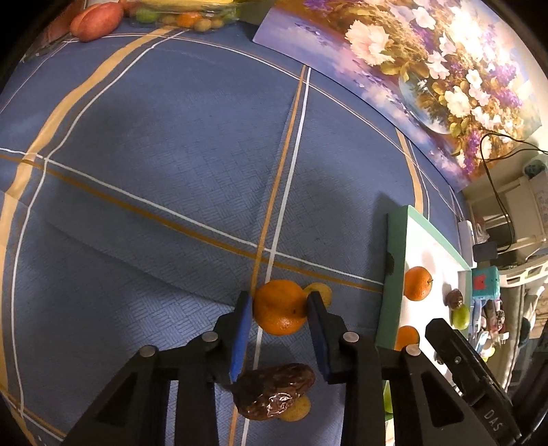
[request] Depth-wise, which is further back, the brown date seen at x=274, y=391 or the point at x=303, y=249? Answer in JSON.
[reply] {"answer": "point at x=303, y=249"}
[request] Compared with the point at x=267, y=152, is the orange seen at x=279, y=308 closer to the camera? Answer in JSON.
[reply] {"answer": true}
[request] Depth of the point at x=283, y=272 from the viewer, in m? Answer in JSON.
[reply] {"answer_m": 0.147}
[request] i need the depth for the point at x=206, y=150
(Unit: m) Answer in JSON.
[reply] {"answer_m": 0.140}
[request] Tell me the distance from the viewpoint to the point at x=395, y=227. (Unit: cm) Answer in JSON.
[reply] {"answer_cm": 19.8}
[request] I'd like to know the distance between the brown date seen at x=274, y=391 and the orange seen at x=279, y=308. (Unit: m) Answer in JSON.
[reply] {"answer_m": 0.048}
